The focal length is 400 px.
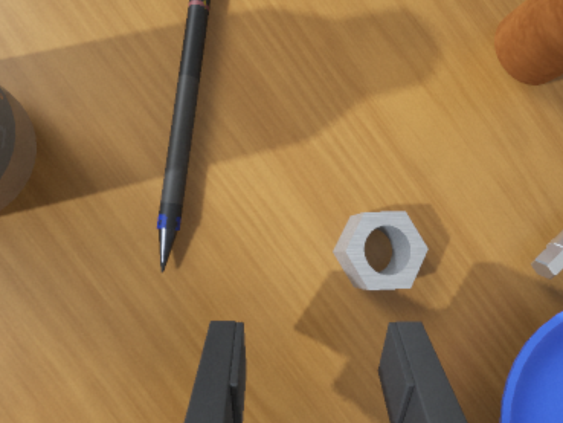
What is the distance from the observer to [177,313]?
131 mm

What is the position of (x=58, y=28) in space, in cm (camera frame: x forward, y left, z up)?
(13.5, 7.5, 6.2)

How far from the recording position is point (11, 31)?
132mm

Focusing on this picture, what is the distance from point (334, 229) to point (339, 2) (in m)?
0.089

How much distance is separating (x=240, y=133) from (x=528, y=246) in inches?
4.79

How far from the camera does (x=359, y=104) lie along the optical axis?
6.00 inches

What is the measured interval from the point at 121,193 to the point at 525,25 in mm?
159

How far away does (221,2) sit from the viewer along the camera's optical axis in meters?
0.147

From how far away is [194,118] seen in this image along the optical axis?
0.136m

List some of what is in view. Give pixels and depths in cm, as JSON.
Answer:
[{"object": "pen", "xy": [189, 75], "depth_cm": 13.4}, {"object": "nut", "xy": [400, 243], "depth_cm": 14.1}]

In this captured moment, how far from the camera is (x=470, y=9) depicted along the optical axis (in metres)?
0.167

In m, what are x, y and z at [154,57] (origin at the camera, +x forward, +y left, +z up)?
(0.140, 0.044, 0.054)

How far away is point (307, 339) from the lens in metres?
0.138

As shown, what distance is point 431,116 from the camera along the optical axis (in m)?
0.158
